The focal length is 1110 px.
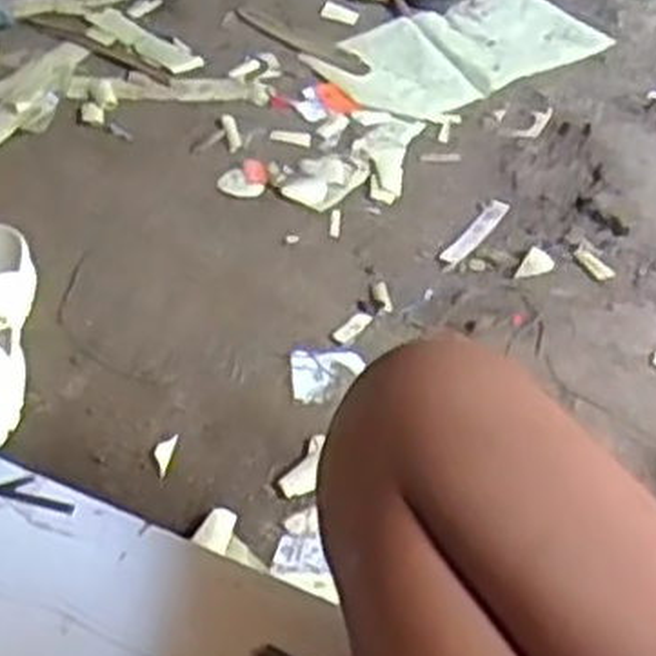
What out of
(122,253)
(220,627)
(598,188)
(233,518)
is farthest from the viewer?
(598,188)

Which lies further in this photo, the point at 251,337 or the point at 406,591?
the point at 251,337

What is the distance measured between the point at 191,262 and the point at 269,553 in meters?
0.335

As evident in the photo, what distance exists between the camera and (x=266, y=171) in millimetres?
1139

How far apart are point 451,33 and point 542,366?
23.14 inches

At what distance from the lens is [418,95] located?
1.256 m

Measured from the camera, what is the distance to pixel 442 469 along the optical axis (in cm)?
50.5

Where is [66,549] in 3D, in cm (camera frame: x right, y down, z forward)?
(-14.4, 12.2, 60.0)

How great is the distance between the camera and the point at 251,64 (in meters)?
1.276

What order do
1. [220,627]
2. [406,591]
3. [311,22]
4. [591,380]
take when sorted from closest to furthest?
1. [406,591]
2. [220,627]
3. [591,380]
4. [311,22]

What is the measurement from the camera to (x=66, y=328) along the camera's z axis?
0.894 m

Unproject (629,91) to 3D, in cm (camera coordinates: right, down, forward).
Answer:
(32.5, -25.6, 123.9)

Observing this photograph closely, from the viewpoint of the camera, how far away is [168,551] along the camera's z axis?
60.3 cm

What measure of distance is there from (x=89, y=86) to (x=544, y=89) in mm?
507

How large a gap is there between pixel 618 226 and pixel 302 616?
0.601m

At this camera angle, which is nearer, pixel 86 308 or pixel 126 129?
pixel 86 308

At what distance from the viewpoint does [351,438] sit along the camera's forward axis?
1.696 ft

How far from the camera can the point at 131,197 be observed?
106.3 centimetres

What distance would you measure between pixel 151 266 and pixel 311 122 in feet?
1.037

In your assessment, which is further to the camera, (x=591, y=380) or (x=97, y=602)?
(x=591, y=380)

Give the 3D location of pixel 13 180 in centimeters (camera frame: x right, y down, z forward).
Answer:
(-30.7, -14.4, 106.1)

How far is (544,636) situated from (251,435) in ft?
1.261

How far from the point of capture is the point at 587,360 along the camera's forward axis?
914 mm
